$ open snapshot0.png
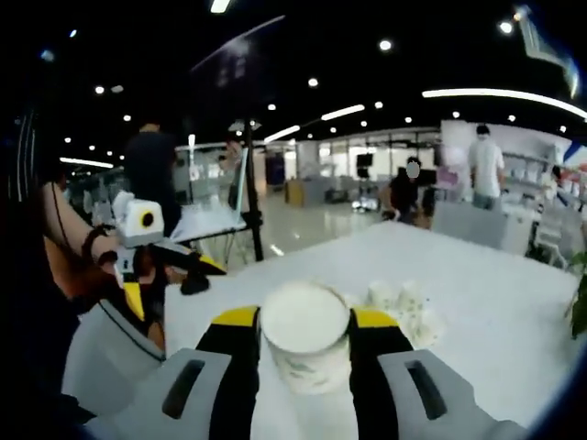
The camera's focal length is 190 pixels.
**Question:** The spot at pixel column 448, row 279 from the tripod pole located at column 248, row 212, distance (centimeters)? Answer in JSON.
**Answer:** {"estimate_cm": 78.8}

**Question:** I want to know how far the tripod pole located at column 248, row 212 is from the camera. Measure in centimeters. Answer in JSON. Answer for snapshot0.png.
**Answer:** {"estimate_cm": 78.8}

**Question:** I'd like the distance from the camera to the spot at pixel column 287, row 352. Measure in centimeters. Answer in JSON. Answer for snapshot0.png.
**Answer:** {"estimate_cm": 8.1}

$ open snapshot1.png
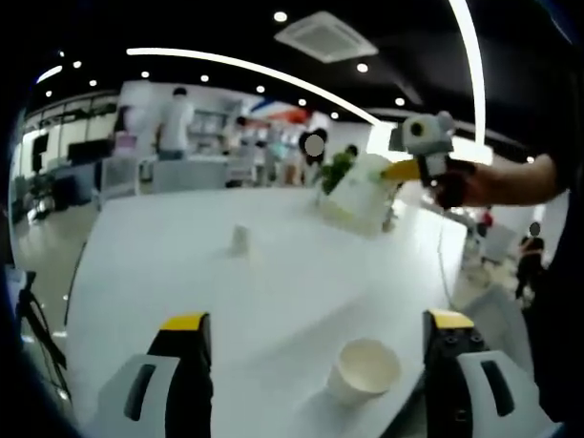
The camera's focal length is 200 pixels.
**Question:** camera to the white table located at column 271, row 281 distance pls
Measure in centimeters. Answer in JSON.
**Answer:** {"estimate_cm": 43.1}

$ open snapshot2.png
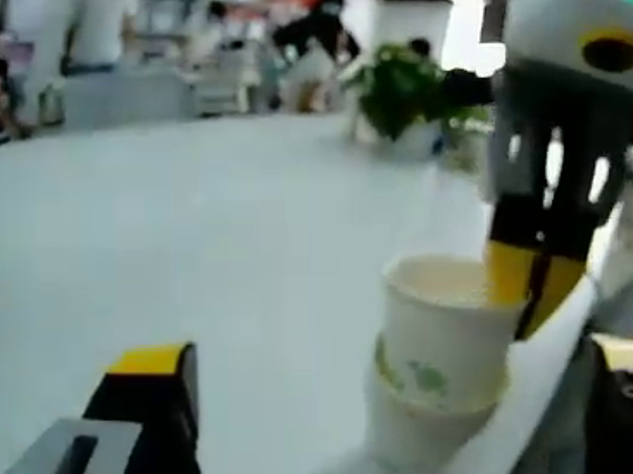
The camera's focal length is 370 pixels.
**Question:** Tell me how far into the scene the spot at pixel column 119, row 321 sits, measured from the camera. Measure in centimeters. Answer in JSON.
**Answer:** {"estimate_cm": 31.3}

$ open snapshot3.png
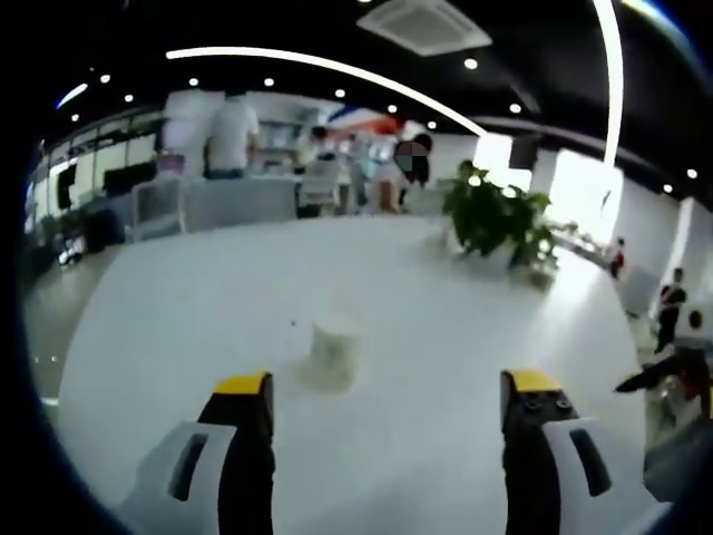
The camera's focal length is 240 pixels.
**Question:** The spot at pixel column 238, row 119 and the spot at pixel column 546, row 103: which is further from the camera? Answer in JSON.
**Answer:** {"estimate": "spot at pixel column 546, row 103"}

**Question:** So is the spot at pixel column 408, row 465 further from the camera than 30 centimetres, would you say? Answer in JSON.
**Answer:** {"estimate": false}

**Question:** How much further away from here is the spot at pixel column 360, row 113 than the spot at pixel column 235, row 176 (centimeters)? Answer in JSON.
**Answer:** {"estimate_cm": 279.5}

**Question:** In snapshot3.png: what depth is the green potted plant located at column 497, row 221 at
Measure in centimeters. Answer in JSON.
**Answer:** {"estimate_cm": 56.0}

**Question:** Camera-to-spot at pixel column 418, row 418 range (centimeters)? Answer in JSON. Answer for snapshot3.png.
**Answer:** {"estimate_cm": 22.4}

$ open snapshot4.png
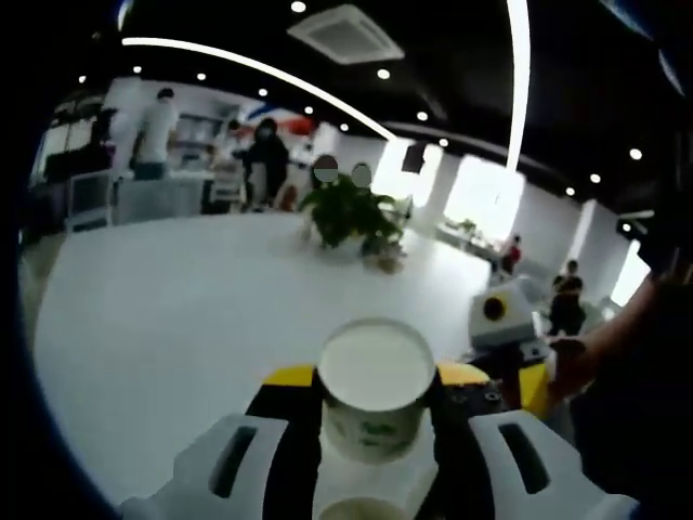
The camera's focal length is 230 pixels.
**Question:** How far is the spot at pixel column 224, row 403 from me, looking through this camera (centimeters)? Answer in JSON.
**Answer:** {"estimate_cm": 22.6}

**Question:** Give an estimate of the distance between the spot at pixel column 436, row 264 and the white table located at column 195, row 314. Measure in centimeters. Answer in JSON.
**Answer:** {"estimate_cm": 112.5}

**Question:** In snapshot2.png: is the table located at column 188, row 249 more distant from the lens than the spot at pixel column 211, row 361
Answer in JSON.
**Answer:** {"estimate": true}

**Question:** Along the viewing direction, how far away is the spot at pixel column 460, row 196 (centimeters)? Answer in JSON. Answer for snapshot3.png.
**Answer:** {"estimate_cm": 62.2}

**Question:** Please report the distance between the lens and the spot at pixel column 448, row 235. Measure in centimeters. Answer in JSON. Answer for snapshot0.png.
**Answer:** {"estimate_cm": 84.0}

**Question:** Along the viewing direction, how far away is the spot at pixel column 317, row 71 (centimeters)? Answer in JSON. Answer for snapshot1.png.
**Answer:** {"estimate_cm": 335.9}

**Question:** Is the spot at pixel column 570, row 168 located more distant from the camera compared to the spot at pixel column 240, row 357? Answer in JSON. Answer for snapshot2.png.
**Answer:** {"estimate": false}

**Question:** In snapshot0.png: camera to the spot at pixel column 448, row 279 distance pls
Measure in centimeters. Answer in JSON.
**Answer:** {"estimate_cm": 47.3}

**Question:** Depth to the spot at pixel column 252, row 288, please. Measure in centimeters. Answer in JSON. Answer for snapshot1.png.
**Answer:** {"estimate_cm": 39.6}

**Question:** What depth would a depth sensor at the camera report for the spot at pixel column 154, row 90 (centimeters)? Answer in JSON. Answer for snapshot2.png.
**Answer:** {"estimate_cm": 107.1}

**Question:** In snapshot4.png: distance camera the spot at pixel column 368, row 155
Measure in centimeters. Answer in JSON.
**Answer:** {"estimate_cm": 568.6}

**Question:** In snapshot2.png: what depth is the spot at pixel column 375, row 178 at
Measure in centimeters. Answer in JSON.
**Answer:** {"estimate_cm": 77.6}

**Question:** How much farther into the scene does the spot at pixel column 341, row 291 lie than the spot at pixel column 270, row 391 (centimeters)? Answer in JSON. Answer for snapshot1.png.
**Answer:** {"estimate_cm": 23.4}

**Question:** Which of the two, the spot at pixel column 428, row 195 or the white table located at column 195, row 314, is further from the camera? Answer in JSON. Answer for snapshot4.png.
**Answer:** {"estimate": "spot at pixel column 428, row 195"}

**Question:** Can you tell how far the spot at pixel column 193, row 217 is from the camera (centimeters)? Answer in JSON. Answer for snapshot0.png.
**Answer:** {"estimate_cm": 77.9}

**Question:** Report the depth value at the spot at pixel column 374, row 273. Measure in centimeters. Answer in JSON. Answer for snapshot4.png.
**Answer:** {"estimate_cm": 83.5}

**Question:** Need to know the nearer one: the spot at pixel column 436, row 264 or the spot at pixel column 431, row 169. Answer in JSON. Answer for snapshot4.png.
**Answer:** {"estimate": "spot at pixel column 436, row 264"}

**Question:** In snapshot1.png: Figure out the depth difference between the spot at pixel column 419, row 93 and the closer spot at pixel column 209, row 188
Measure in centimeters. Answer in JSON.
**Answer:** {"estimate_cm": 176.5}

